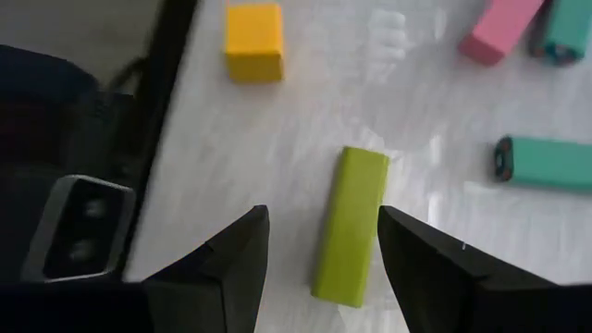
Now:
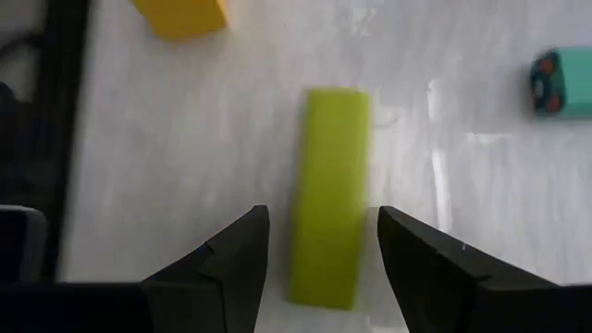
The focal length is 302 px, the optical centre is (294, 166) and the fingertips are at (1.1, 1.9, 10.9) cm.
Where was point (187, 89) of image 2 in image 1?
[248, 121]
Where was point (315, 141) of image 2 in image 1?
[345, 181]
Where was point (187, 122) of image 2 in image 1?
[244, 146]
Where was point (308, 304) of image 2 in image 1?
[330, 300]
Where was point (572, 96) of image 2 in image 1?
[517, 171]
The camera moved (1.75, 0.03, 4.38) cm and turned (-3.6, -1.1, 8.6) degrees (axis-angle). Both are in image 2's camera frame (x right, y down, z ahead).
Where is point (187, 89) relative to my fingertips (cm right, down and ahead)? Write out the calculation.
In image 1: (248, 121)
Lens distortion: small
Without the rotation = (248, 121) rotated by (3.6, 1.1, -8.6) degrees = (246, 109)
Parallax in x = 246 - 187 = 59 px
Pixels from centre = 246 - 294 = -48 px
Depth = (focal length * move right - pixels from centre * move ahead) / parallax = (302 * 1.75 - (-48) * 4.38) / 59 = (528.5 - (-210.24)) / 59 = 738.74 / 59 = 12.5 cm
Right of the camera = (x - centre x) * depth / focal length = (187 - 294) * 12.5 / 302 = -4.4 cm
Down from the camera = (y - centre y) * depth / focal length = (89 - 166) * 12.5 / 302 = -3.2 cm
Offset = (right, down, depth) - fingertips = (-4.4, -3.2, 12.5) - (1.1, 1.9, 10.9) = (-5.5, -5.1, 1.6) cm
Between the fingers? no
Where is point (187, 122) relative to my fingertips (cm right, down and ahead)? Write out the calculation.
In image 1: (244, 146)
Lens distortion: small
Without the rotation = (244, 146) rotated by (3.6, 1.1, -8.6) degrees = (246, 134)
Parallax in x = 246 - 187 = 59 px
Pixels from centre = 246 - 294 = -48 px
Depth = (focal length * move right - pixels from centre * move ahead) / parallax = (302 * 1.75 - (-48) * 4.38) / 59 = (528.5 - (-210.24)) / 59 = 738.74 / 59 = 12.5 cm
Right of the camera = (x - centre x) * depth / focal length = (187 - 294) * 12.5 / 302 = -4.4 cm
Down from the camera = (y - centre y) * depth / focal length = (122 - 166) * 12.5 / 302 = -1.8 cm
Offset = (right, down, depth) - fingertips = (-4.4, -1.8, 12.5) - (1.1, 1.9, 10.9) = (-5.5, -3.7, 1.6) cm
Between the fingers? no
